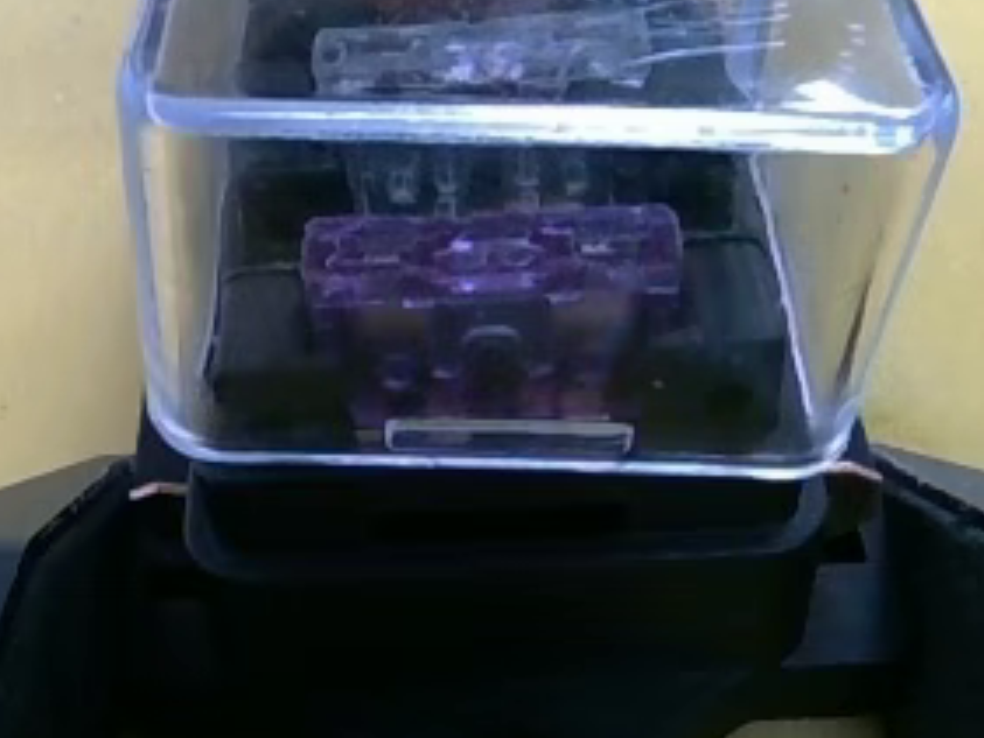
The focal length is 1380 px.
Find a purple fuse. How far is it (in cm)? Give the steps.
Position in the image: (495, 313)
Endpoints: (312, 324), (668, 309)
Size in the image = sqrt((668 - 312)^2 + (324 - 309)^2) = 356 px
Physical size: about 1.9 cm
Depth = focal length * physical size / size in the image = 1380 * 1.9 / 356 = 7.4 cm
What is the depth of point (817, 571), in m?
0.087
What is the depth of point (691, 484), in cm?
7.8
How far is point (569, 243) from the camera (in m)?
0.073
